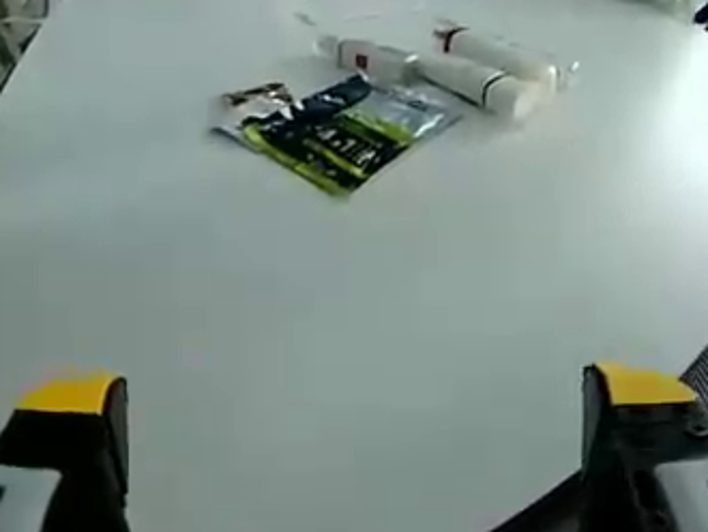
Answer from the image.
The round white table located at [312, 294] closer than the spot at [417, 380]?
No.
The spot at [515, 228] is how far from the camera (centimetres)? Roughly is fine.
29
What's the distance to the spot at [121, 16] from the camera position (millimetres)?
619
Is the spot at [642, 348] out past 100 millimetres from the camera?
Yes.
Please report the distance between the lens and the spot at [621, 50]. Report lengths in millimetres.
521
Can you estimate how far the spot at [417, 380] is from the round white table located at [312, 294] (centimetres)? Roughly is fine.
8
